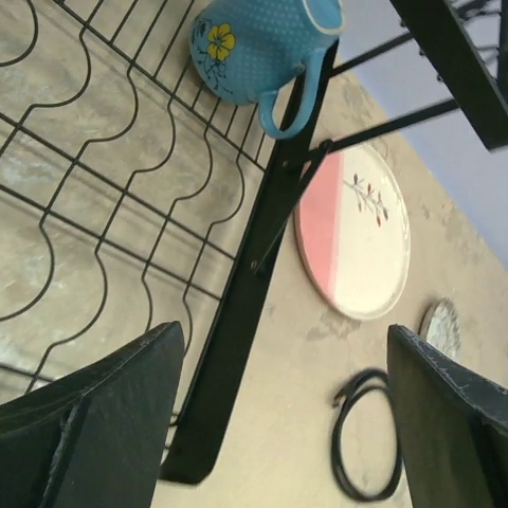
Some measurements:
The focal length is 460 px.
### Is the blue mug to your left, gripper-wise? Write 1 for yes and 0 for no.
1

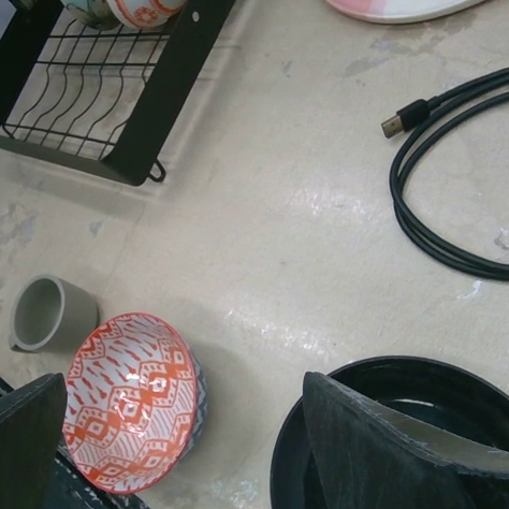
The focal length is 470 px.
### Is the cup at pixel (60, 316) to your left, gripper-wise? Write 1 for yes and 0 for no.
1

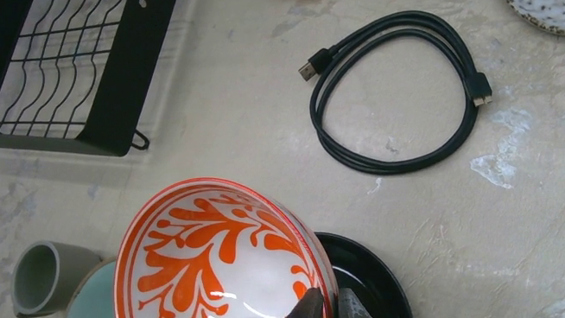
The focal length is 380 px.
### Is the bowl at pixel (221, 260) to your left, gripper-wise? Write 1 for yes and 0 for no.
1

